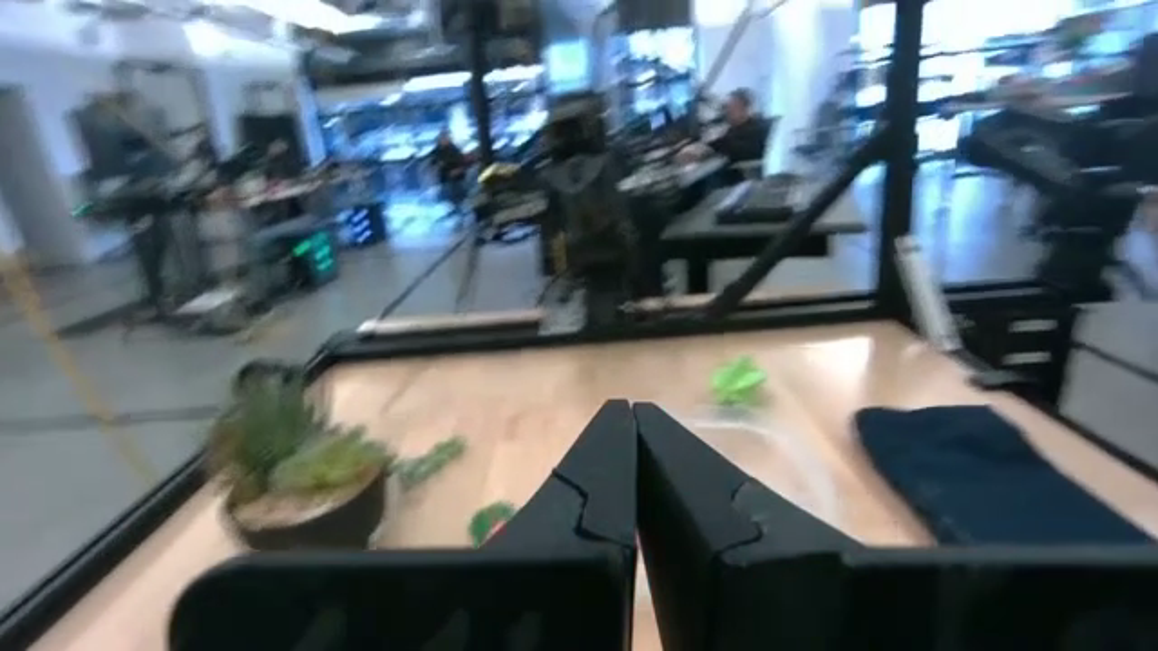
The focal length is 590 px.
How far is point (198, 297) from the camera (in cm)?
412.8
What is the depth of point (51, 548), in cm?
188.9
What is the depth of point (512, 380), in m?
0.668
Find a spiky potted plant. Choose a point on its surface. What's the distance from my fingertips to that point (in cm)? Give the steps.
Where the fingertips would meet: at (638, 433), depth: about 11.0 cm
Spiky potted plant: at (303, 471), depth: about 37.1 cm
Forward = object depth - fingertip depth = 37.1 - 11.0 = 26.1 cm
Right of the fingertips: about -18.9 cm
Down from the fingertips: about 7.0 cm
Total distance = sqrt(forward^2 + right^2 + down^2) = sqrt(26.1^2 + (-18.9)^2 + 7.0^2) = 33.0 cm
